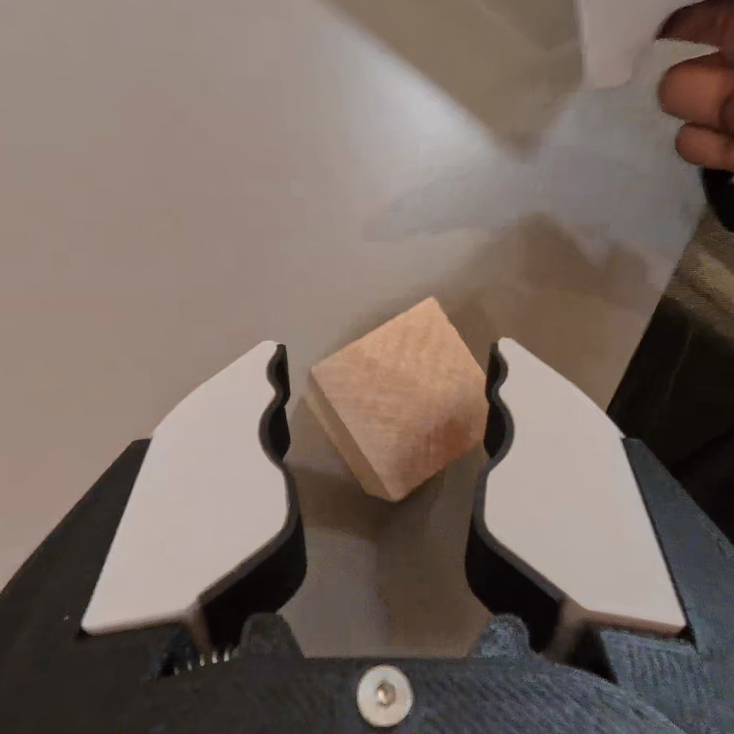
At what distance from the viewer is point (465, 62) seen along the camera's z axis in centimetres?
24.7

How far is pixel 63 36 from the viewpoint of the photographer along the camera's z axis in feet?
0.685

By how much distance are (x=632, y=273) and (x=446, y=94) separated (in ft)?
0.441

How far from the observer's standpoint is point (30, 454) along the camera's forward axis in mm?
173

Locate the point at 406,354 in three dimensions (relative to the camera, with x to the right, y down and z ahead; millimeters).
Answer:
(14, -4, 153)

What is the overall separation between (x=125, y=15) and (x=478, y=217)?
182 millimetres

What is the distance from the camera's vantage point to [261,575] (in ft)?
0.225

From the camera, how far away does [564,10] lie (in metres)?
0.268

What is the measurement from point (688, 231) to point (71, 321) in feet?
1.012

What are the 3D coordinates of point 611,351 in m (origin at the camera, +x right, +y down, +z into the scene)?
(0.125, -0.007, 0.228)

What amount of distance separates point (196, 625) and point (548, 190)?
249 mm

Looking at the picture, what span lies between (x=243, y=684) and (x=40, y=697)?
0.082 feet

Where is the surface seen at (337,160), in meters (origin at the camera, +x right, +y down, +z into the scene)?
(-0.012, -0.096, 0.221)

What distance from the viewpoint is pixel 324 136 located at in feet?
0.730

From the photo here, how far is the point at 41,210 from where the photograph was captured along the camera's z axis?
0.630 feet

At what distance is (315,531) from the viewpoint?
185 mm

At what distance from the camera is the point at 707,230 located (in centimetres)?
118.3
